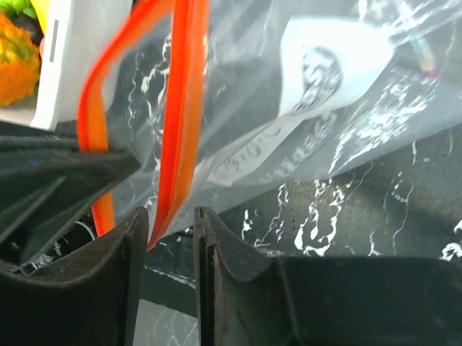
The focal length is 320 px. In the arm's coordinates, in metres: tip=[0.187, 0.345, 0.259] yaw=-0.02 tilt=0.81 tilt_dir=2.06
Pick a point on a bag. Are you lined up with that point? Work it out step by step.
Bag: pixel (372, 89)
Spot straight below the gripper: (270, 156)
Offset right in the picture ~ 0.095 m
Offset up in the picture ~ 0.072 m
Picture right, in the arm's axes = (cos(yaw), sin(yaw)) = (cos(-0.02), sin(-0.02)) = (1.000, -0.020)
Picture up, in the arm's axes = (-sin(yaw), cos(yaw)) = (0.020, 1.000)
Move = offset right * picture right + offset up * picture up = 0.095 * (1.000, -0.020) + 0.072 * (0.020, 1.000) = (0.096, 0.070) m
Target = tip + move = (0.187, 0.345) + (0.096, 0.070) = (0.283, 0.415) m
Length of the move = sqrt(0.096**2 + 0.070**2) = 0.119 m
Lined up (within 0.02 m)? 0.119 >= 0.02, so no
